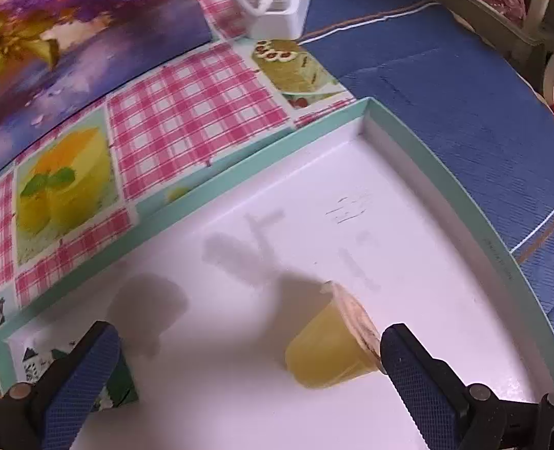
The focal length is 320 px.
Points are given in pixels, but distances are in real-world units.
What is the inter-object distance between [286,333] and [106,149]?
0.616ft

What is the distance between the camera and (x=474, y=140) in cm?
18.0

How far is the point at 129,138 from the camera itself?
21.4 centimetres

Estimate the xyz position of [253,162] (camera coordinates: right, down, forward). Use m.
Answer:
(-0.012, -0.033, 0.161)

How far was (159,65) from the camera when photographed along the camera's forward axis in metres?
0.245

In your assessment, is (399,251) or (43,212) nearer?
(399,251)

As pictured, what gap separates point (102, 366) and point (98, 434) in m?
0.107

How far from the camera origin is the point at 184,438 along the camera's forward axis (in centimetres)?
13.3

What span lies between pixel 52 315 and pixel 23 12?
24.4cm

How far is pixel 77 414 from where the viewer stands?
0.064 metres

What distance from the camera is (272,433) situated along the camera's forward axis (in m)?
0.131

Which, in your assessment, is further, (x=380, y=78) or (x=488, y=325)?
(x=380, y=78)

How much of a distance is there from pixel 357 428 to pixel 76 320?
6.88 inches

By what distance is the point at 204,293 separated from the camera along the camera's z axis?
162mm

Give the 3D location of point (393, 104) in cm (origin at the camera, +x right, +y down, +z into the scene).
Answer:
(8.2, -8.3, 19.7)

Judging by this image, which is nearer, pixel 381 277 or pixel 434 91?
pixel 381 277

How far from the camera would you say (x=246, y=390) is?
0.463 feet

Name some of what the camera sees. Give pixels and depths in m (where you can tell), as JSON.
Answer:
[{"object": "box", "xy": [442, 173], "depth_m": 0.145}, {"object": "jelly cup", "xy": [326, 345]}]
